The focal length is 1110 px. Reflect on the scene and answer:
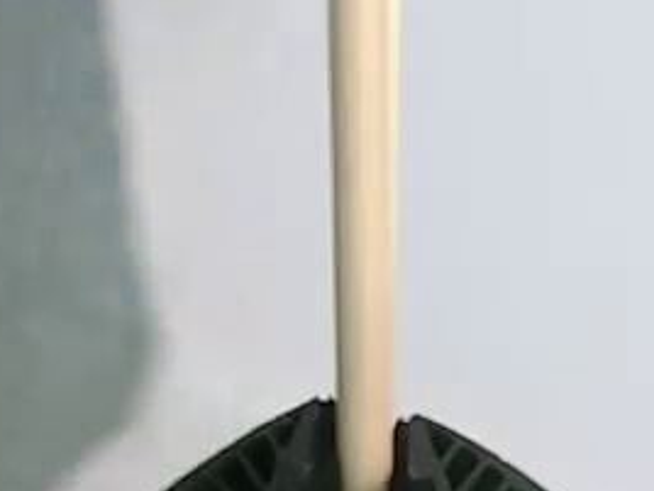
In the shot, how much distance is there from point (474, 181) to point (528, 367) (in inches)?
3.07

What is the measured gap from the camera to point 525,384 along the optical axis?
0.440 m

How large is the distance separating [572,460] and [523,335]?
5.5 cm

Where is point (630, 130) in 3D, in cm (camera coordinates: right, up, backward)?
(11.5, 4.4, -41.3)

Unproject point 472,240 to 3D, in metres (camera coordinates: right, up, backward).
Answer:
(0.057, 0.002, -0.434)

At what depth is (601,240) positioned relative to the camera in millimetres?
423

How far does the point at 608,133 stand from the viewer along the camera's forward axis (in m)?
0.415

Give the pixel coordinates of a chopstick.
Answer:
[364, 45]

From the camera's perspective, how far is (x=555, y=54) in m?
0.415

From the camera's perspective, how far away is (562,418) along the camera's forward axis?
439 millimetres

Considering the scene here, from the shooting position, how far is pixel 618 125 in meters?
0.414

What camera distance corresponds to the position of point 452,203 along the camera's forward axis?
433mm

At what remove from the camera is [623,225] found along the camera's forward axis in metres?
0.420
